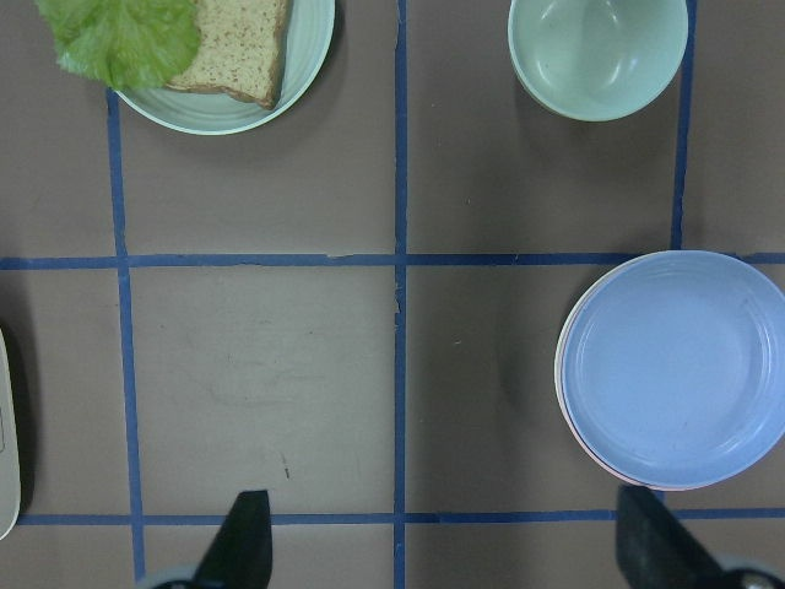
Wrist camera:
Getting the TCP in line with the cream-white plate at (x=180, y=111) takes 19.2 centimeters to the left and 17.4 centimeters up.
Seen from the wrist camera, the light blue plate at (x=671, y=362) is offset from the fingertips by 22.9 centimeters to the right.
The approach depth from the fingertips to the light blue plate at (x=671, y=362) is about 34.4 centimeters.
